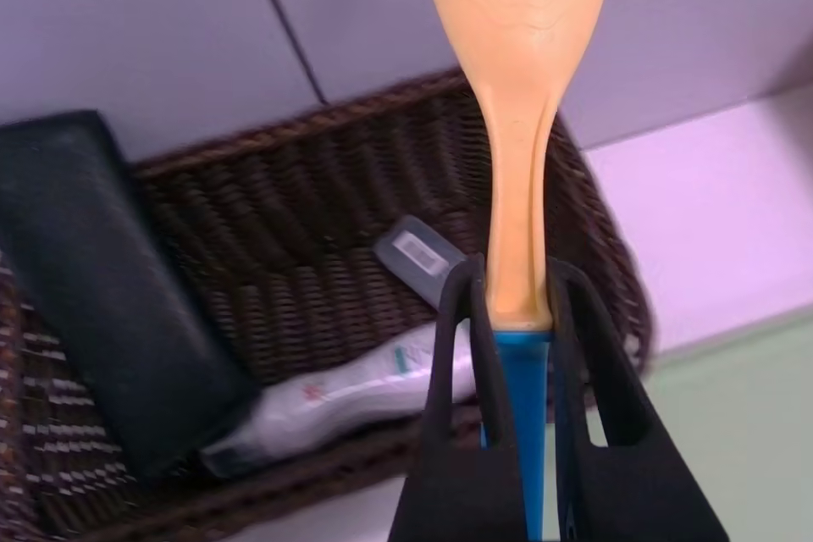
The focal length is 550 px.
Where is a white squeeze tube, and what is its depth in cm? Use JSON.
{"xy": [340, 406], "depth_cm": 27.6}
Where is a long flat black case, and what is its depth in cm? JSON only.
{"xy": [94, 287], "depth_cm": 25.7}
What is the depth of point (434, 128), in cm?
31.5
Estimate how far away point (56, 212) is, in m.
0.253
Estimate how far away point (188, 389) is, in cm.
26.4
